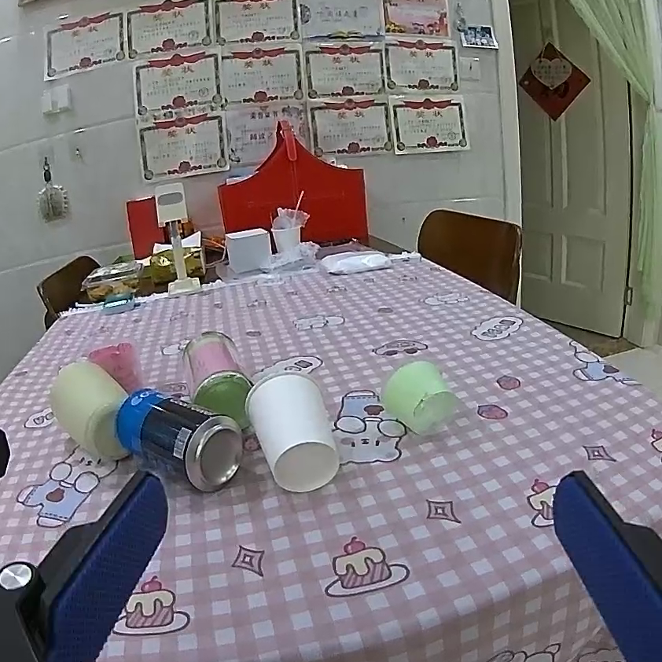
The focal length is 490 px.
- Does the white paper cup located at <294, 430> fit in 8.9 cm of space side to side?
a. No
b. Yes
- b
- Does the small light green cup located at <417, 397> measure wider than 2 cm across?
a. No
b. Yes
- b
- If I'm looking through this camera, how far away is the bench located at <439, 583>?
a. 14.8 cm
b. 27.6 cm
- b
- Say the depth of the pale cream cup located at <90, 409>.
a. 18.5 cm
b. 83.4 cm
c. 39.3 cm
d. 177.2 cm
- c
